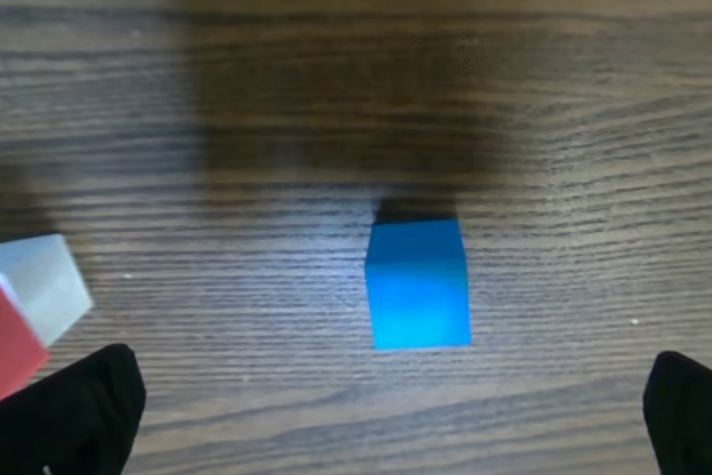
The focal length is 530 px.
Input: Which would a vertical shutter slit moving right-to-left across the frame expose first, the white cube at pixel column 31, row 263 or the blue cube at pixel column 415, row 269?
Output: the blue cube
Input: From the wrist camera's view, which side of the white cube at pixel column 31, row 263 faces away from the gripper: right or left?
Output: left
